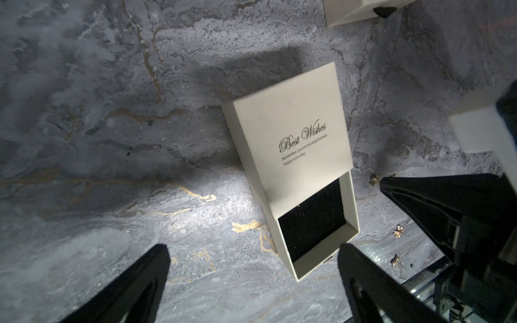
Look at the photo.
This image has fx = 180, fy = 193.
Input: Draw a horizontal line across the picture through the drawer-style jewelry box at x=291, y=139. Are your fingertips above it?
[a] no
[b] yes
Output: a
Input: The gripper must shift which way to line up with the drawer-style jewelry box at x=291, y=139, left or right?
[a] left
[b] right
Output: b
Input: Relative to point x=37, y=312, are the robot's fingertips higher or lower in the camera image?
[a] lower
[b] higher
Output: b
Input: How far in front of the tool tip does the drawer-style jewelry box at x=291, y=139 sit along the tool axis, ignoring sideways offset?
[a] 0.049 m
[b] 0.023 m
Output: a
